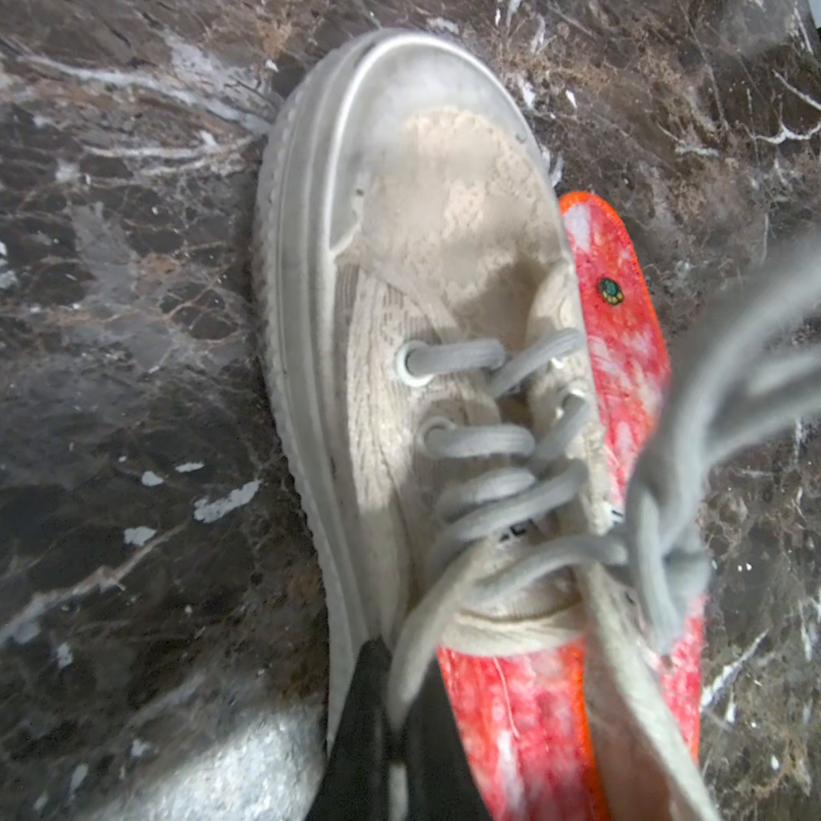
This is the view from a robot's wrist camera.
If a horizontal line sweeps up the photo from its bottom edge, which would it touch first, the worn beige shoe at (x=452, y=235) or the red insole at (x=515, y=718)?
the red insole
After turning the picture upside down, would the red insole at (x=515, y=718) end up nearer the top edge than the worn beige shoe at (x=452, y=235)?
yes
